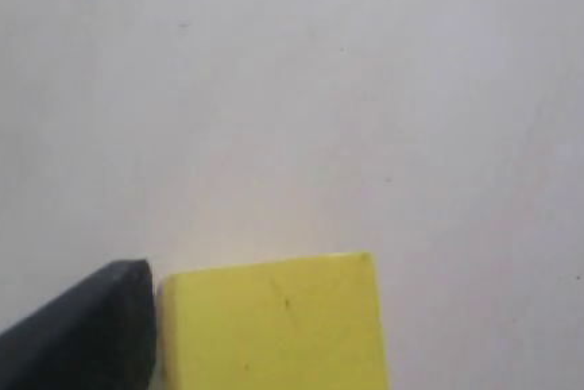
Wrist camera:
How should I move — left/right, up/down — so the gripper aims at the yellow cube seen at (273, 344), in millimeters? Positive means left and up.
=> (32, -48)
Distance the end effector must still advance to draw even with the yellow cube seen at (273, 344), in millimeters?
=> 53
